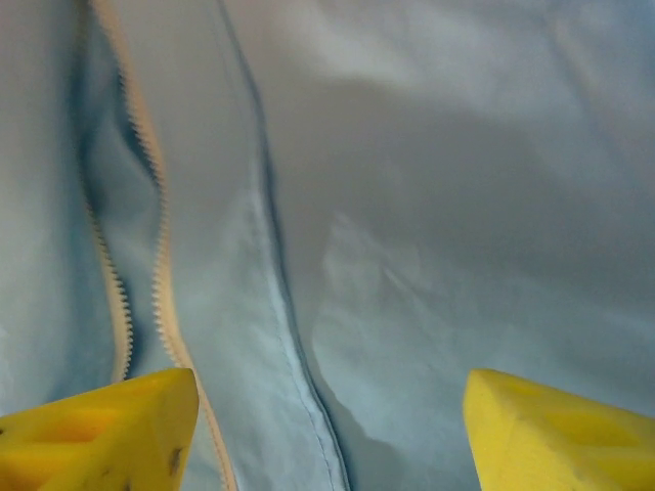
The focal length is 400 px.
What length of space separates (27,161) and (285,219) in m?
0.104

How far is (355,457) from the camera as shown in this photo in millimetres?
142

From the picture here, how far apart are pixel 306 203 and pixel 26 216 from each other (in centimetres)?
11.3

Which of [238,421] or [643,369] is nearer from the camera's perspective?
[643,369]

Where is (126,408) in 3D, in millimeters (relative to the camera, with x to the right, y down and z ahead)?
(-36, 29, 72)

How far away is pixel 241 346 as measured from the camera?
14.9cm

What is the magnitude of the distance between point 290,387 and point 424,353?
0.050 metres

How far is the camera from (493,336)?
4.72 inches

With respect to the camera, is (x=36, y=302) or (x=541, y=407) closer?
(x=541, y=407)

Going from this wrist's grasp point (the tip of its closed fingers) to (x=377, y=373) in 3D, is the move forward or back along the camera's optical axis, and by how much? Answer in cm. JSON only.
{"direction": "forward", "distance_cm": 4.1}

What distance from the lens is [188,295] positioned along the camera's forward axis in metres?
0.154

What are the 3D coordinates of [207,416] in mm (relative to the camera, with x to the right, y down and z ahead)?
(-48, 69, 161)

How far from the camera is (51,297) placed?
6.47 inches

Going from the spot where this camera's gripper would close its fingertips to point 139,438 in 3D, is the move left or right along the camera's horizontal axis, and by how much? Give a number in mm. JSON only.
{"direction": "left", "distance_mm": 33}

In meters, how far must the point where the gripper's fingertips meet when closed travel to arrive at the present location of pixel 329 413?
0.057

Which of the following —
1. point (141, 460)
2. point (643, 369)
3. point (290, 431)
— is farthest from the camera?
point (290, 431)

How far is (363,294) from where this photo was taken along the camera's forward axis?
5.23 inches

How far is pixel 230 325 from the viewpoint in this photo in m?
0.149

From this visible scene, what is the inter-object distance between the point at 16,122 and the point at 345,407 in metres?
0.161

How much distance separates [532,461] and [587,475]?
1.1cm

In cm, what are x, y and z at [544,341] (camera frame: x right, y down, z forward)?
(6.3, 2.7, 11.5)

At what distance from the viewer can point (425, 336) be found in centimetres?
12.8

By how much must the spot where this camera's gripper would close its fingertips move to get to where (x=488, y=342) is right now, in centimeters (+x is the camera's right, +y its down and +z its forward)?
(4.8, -0.4, 2.7)

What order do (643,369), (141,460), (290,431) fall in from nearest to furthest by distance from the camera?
(141,460) → (643,369) → (290,431)

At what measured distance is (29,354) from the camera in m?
0.163

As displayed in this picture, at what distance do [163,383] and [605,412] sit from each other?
83 mm

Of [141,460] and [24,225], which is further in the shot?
[24,225]
